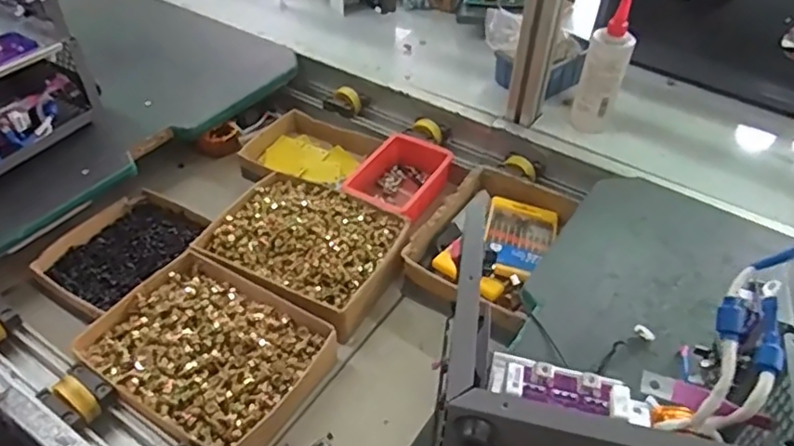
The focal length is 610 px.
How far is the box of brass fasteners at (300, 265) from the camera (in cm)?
72.5
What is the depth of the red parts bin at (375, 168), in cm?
81.8
